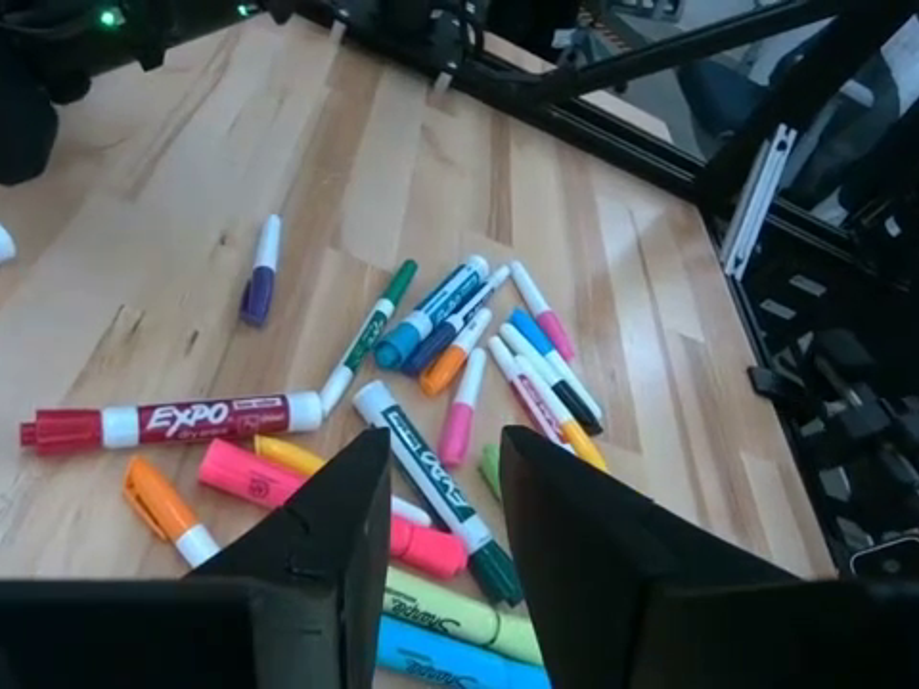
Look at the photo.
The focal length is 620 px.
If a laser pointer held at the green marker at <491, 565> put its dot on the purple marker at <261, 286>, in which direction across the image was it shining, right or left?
left

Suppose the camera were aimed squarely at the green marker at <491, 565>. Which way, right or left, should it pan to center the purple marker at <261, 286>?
left

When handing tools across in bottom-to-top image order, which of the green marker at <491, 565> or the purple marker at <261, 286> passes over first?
the green marker

